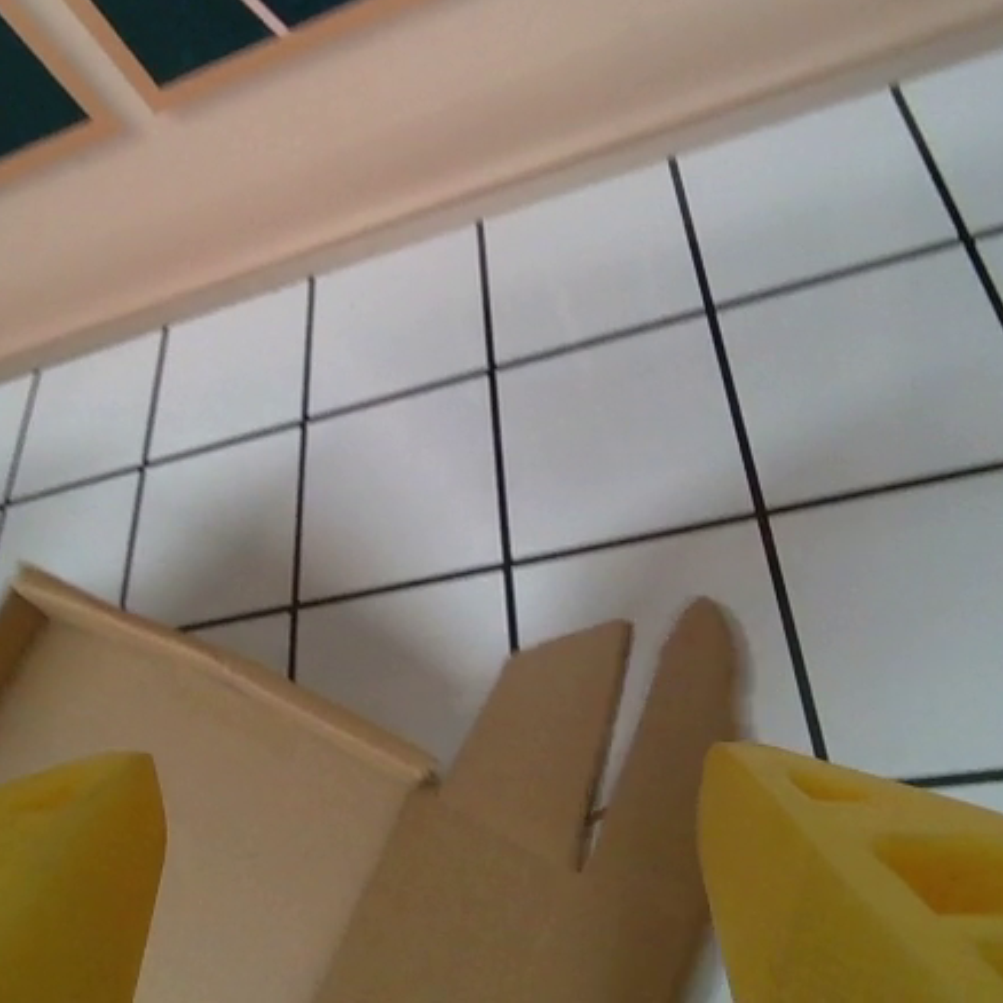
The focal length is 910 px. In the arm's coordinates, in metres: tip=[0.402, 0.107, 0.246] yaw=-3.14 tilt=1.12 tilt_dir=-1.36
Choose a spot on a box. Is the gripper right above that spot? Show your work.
Box: at (594, 749)
Going straight down, the gripper lands at: (744, 982)
Error right in the image ≈ -0.034 m
Error up in the image ≈ 0.071 m
Image right, in the arm's axes = (cos(yaw), sin(yaw)) = (cos(-3.14), sin(-3.14)) = (-1.000, -0.002)
Image up, in the arm's axes = (-sin(yaw), cos(yaw)) = (0.002, -1.000)
Move = error right × image right + error up × image up = -0.034 × (-1.000, -0.002) + 0.071 × (0.002, -1.000) = (0.034, -0.071) m
Target = tip + move = (0.402, 0.107) + (0.034, -0.071) = (0.436, 0.036) m
Distance to move = √(0.034² + (-0.071)²) = 0.079 m
Lined up (within 0.02 m)? 0.079 ≥ 0.02, so no
